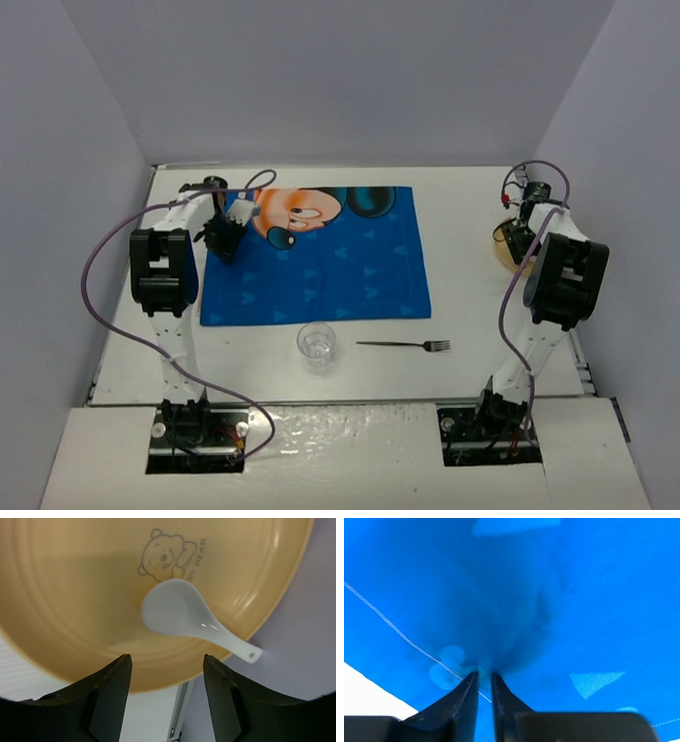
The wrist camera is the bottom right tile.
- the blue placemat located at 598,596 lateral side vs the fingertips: right
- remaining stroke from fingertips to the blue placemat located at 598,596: 11 millimeters
